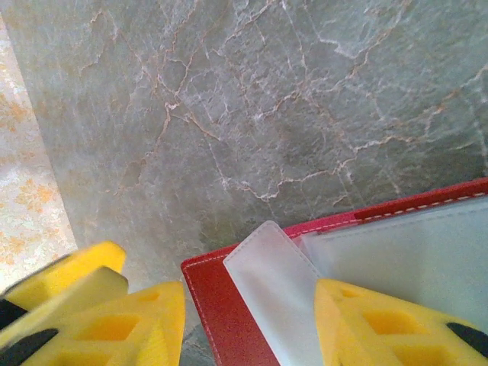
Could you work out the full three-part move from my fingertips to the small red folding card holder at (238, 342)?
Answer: 0.4 centimeters left / 5.2 centimeters down / 2.0 centimeters forward
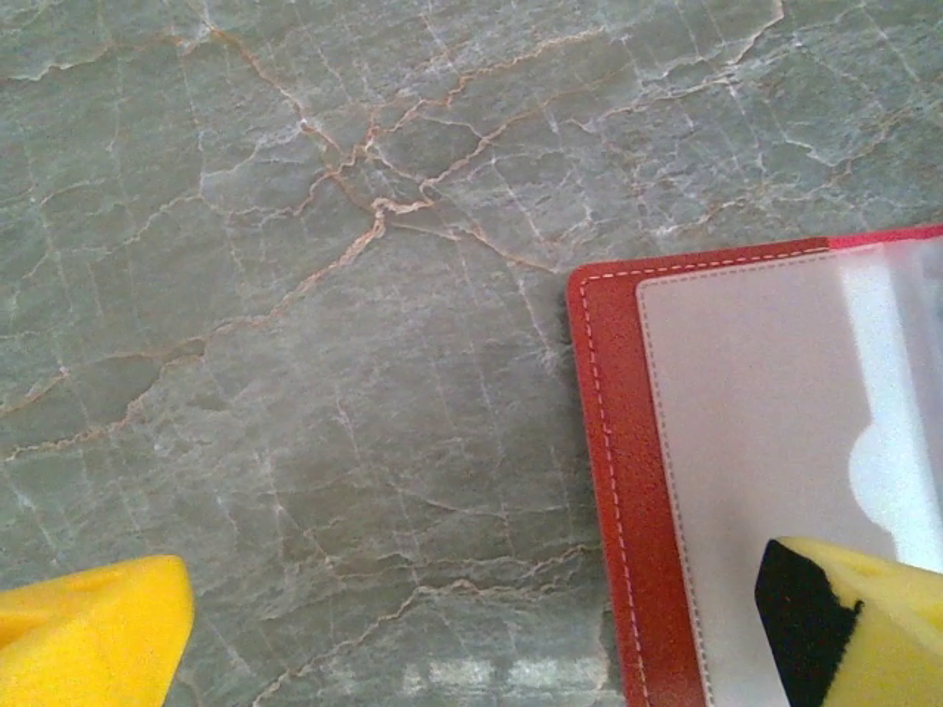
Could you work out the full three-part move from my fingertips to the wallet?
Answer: 6.2 centimeters right / 1.3 centimeters up / 4.1 centimeters forward
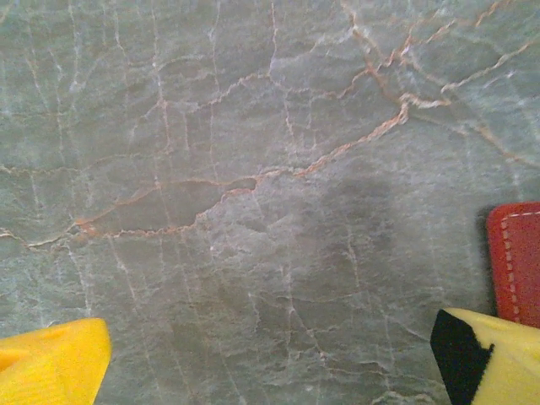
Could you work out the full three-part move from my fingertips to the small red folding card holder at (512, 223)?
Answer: 6.8 centimeters right / 2.7 centimeters up / 1.3 centimeters forward
